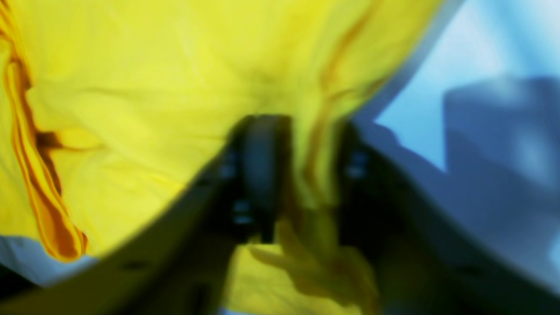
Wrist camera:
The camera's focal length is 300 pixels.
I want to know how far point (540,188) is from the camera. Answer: 8.3 cm
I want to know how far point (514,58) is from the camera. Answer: 7.7 cm
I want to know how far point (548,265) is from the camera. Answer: 8.8 cm
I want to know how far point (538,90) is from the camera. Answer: 7.6 cm
